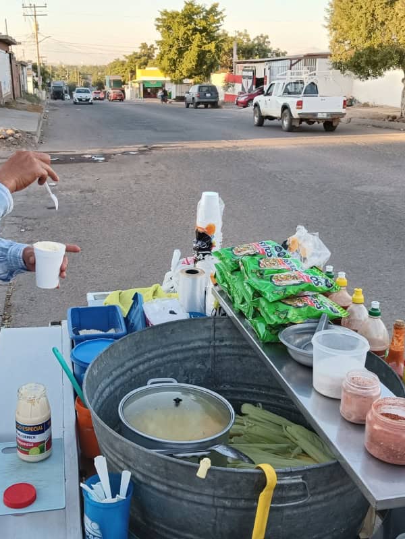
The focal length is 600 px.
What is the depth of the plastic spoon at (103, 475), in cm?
171.2
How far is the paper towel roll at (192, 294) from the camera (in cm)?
318.8
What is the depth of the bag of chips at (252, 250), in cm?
252.9
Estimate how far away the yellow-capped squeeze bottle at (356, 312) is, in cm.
246.4
